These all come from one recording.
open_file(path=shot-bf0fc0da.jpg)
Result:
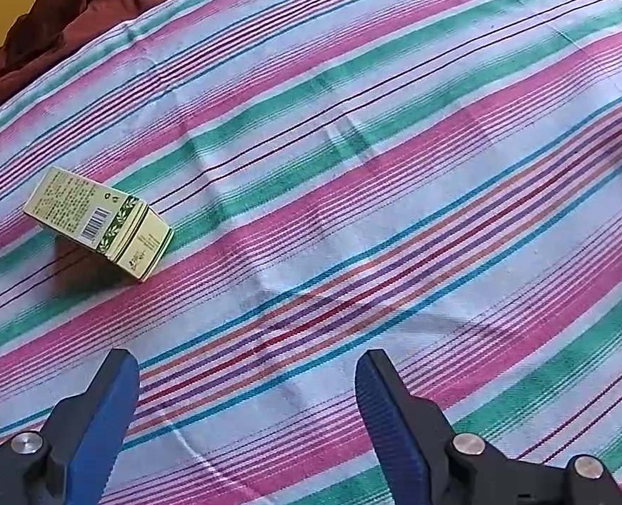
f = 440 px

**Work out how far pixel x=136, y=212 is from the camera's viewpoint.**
6.8 inches.

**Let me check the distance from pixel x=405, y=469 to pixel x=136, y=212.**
Close to 5.7 inches.

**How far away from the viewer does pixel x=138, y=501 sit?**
The depth is 5.9 inches.

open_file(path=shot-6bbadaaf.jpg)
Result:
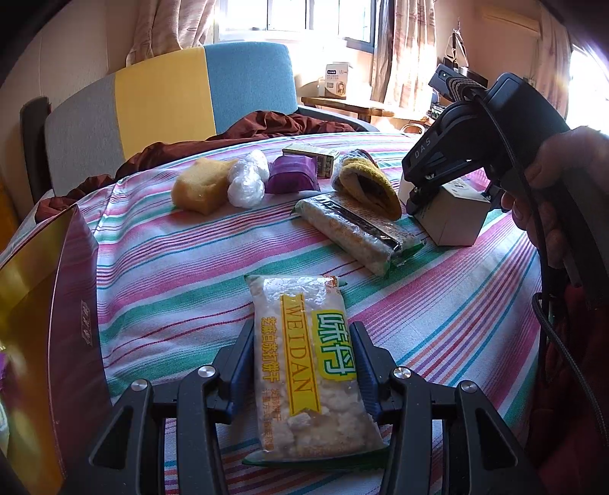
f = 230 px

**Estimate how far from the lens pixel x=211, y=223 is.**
Maybe 7.8 inches.

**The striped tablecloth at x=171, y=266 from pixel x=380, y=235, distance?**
roughly 6.1 inches

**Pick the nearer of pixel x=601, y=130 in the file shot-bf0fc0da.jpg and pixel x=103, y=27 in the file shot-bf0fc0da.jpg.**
That would be pixel x=601, y=130 in the file shot-bf0fc0da.jpg.

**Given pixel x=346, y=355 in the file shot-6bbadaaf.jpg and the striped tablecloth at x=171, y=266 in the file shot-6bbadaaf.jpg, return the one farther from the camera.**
My answer is the striped tablecloth at x=171, y=266 in the file shot-6bbadaaf.jpg.

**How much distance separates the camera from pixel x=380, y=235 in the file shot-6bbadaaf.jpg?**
Pixel x=380, y=235 in the file shot-6bbadaaf.jpg sits about 6.3 inches away.

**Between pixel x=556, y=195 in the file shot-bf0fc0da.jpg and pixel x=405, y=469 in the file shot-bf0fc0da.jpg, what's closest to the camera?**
Pixel x=405, y=469 in the file shot-bf0fc0da.jpg is the nearer one.

